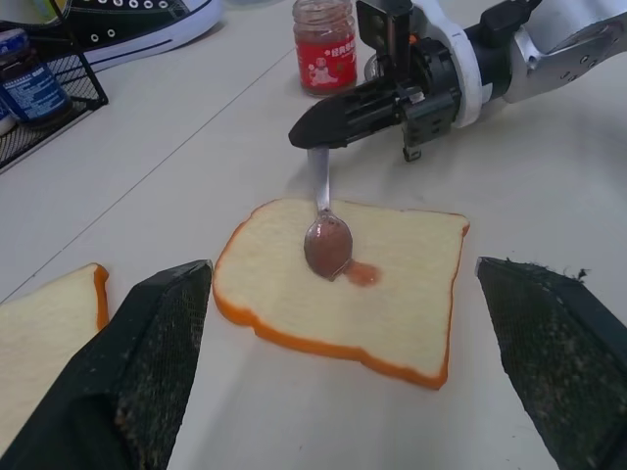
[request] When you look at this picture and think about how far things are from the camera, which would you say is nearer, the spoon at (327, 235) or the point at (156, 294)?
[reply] Looks like the point at (156, 294).
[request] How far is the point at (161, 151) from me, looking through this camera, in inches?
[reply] Close to 14.2in.
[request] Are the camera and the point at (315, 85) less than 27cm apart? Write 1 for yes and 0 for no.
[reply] 0
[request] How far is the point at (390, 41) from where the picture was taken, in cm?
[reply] About 22.8cm from the camera.
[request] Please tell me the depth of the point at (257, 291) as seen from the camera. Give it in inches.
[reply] Estimated at 9.0in.
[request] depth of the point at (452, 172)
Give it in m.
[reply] Close to 0.286m.
